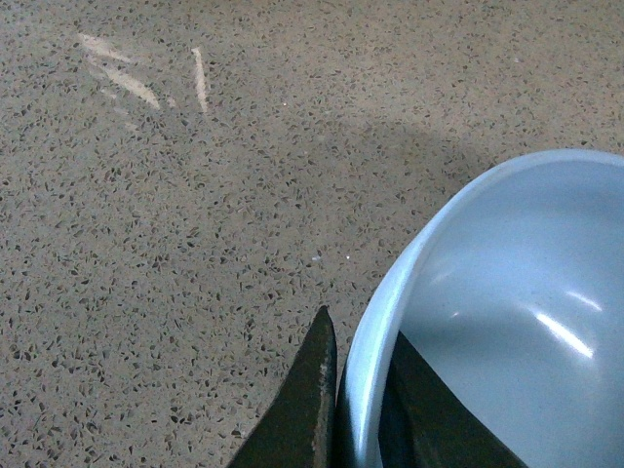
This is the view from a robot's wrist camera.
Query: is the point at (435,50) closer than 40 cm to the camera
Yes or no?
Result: Yes
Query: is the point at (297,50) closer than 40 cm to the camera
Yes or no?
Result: Yes
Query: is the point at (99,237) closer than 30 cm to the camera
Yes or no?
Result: Yes
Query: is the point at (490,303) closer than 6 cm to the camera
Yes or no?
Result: No
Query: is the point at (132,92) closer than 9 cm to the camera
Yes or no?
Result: No
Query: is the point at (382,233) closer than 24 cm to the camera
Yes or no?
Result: Yes
